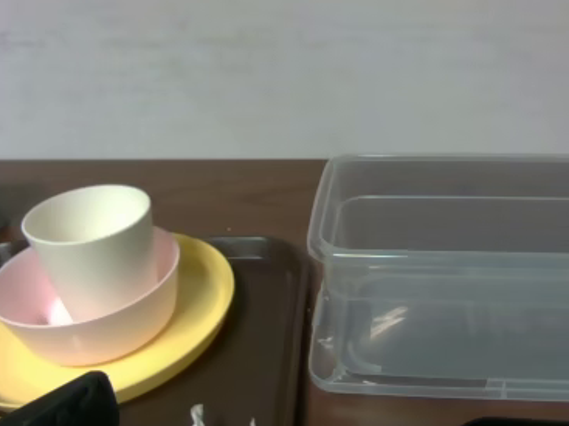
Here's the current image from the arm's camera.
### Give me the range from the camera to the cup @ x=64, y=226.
It's about 323 millimeters away.

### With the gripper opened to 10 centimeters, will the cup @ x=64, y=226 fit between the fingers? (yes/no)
yes

